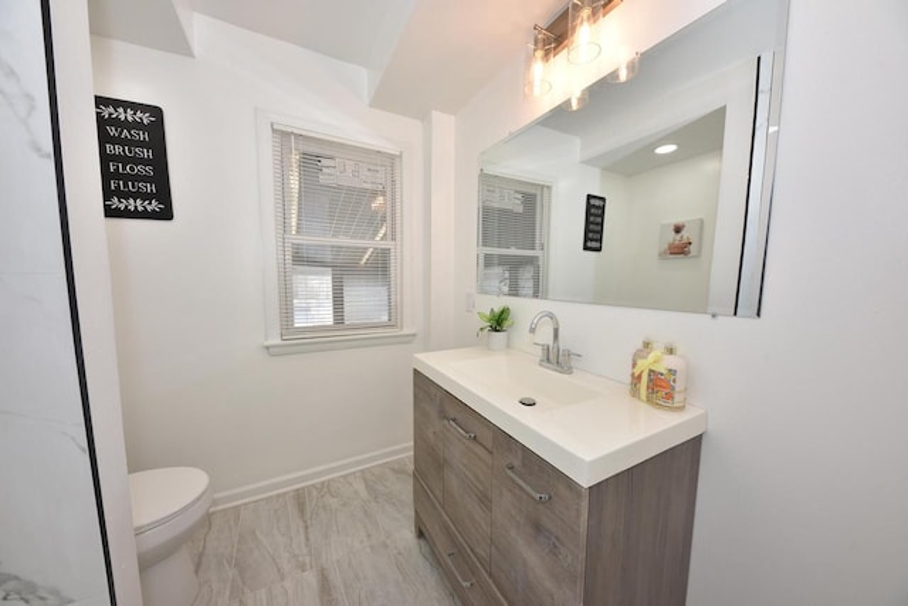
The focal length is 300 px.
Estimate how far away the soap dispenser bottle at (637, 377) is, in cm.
92.9
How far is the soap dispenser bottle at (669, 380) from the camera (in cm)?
82.6
